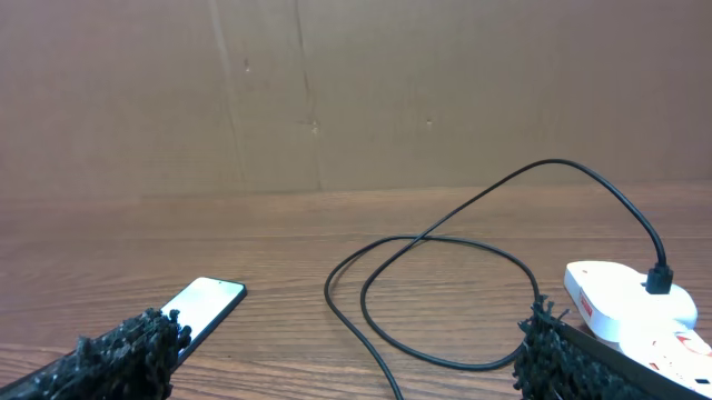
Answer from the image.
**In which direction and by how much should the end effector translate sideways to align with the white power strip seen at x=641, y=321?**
21.2 centimeters right

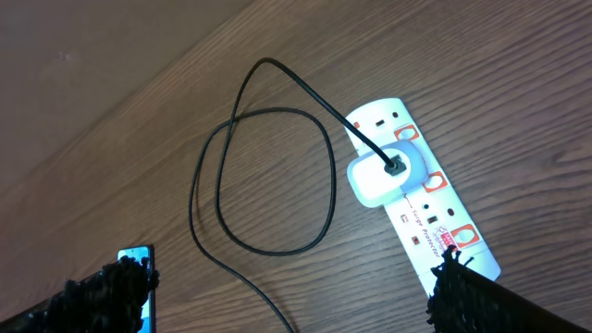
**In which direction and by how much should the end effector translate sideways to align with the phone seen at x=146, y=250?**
22.7 centimeters left

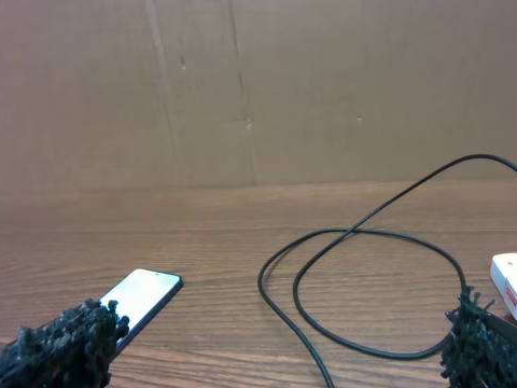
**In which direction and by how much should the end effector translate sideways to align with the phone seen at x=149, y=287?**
16.1 centimeters left

